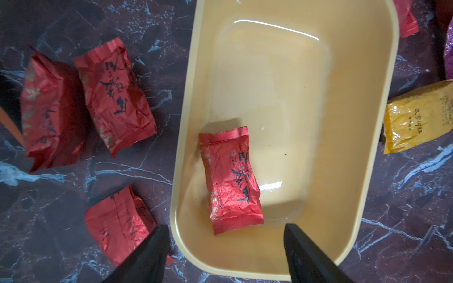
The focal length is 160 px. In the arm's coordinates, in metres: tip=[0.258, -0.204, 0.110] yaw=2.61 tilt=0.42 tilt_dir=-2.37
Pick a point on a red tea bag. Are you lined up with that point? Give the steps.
Red tea bag: pixel (235, 205)
Going straight down, the gripper lands at: (218, 191)
Error right in the picture ≈ 0.016 m
Error up in the picture ≈ -0.014 m
Picture right, in the arm's axes = (cos(yaw), sin(yaw)) = (cos(2.61), sin(2.61)) = (-0.862, 0.507)
Picture up, in the arm's axes = (-sin(yaw), cos(yaw)) = (-0.507, -0.862)
Move = error right * picture right + error up * picture up = 0.016 * (-0.862, 0.507) + (-0.014) * (-0.507, -0.862) = (-0.007, 0.020) m
Goal = tip + move = (0.258, -0.204) + (-0.007, 0.020) = (0.251, -0.184) m
Distance to move = sqrt((-0.007)^2 + 0.020^2) = 0.021 m
Lined up (within 0.02 m)? 0.021 >= 0.02, so no
